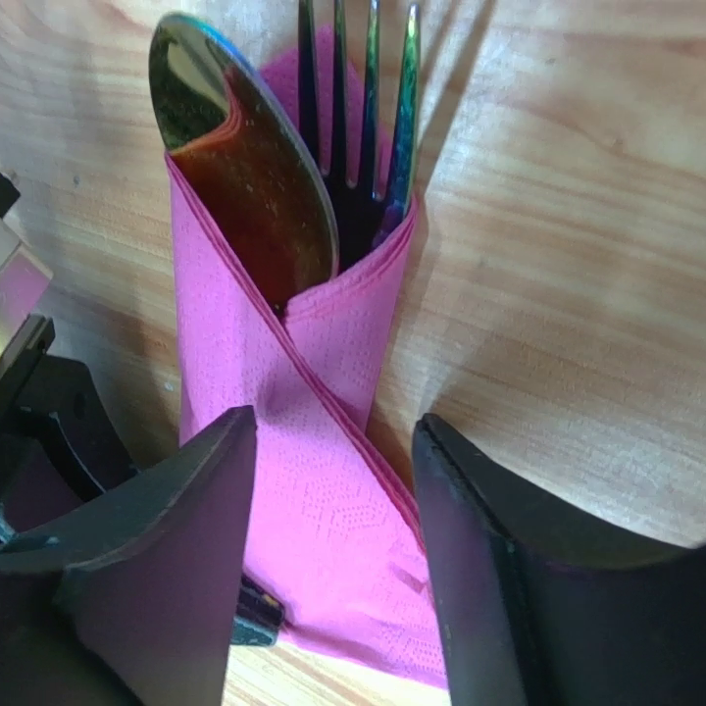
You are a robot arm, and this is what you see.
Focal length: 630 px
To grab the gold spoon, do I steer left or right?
left
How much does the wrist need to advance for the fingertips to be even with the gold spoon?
~1.1 inches
